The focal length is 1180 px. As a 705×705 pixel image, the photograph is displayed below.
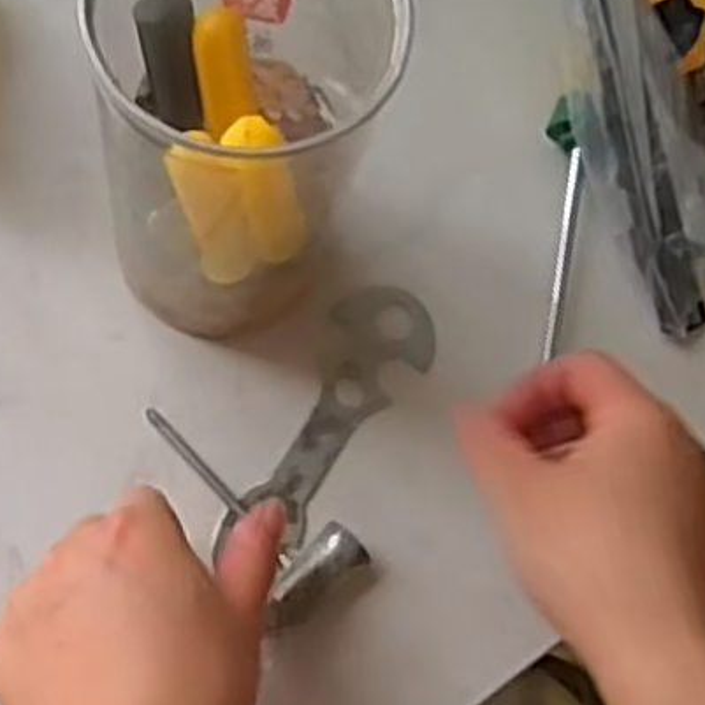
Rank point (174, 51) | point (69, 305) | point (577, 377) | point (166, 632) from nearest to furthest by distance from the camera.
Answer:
1. point (166, 632)
2. point (174, 51)
3. point (577, 377)
4. point (69, 305)

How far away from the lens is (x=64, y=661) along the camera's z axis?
0.325m

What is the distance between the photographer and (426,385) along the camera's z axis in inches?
18.30

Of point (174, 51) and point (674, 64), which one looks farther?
point (674, 64)

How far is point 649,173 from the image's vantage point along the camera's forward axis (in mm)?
467

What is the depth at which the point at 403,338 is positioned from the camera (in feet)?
1.536

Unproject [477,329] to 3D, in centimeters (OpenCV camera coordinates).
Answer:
(4.8, -0.9, 48.0)

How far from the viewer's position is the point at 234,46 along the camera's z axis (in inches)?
13.84

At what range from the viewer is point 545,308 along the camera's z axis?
0.476 meters

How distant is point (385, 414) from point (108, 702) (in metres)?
0.181

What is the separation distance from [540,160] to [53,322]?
218 millimetres

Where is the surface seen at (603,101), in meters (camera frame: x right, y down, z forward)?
(0.094, -0.096, 0.468)

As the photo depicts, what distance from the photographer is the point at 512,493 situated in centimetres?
36.6

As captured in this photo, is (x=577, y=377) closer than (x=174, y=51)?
No

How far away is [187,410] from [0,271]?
9.3 cm

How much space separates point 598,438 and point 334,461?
0.120m

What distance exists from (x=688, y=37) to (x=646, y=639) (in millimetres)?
249

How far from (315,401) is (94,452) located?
88 millimetres

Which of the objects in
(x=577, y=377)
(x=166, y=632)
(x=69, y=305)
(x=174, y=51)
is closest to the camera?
(x=166, y=632)

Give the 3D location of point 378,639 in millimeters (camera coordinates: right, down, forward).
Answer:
(9, 105, 437)

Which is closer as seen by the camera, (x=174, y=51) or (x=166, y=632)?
(x=166, y=632)

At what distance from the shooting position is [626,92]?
46.6 cm

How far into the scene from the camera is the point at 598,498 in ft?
1.153
